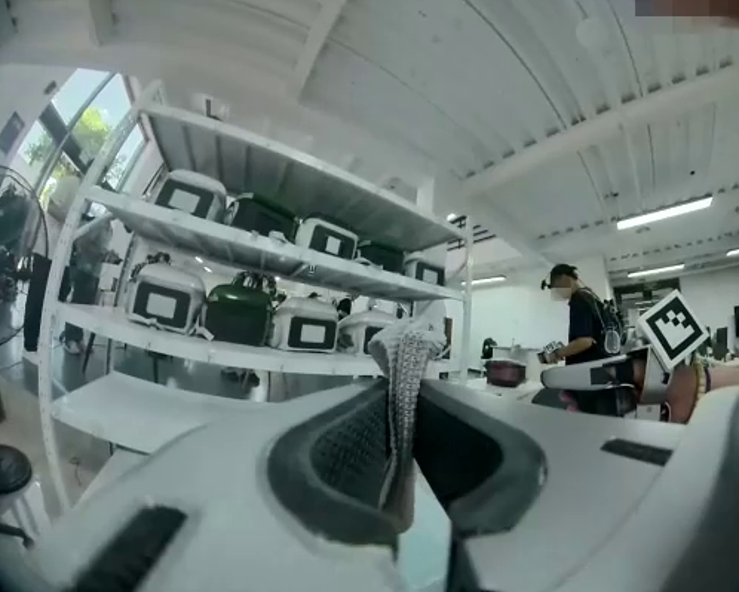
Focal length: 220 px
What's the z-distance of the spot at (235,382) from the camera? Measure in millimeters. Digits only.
2667

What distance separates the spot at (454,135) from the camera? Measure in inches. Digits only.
65.9

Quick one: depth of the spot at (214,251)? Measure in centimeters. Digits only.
111.6

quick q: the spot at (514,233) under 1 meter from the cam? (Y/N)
N

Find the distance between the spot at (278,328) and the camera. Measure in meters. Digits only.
1.005

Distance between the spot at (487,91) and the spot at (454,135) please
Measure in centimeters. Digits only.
54.2

